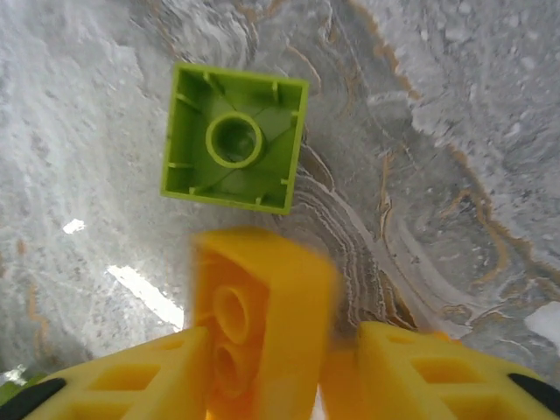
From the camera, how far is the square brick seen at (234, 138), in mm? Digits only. 90
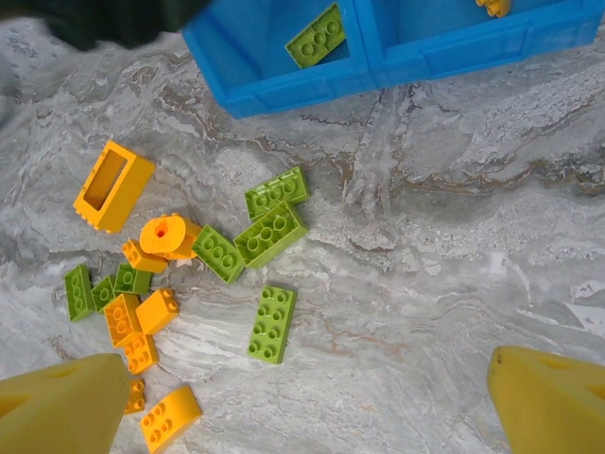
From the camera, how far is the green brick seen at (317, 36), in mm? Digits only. 359
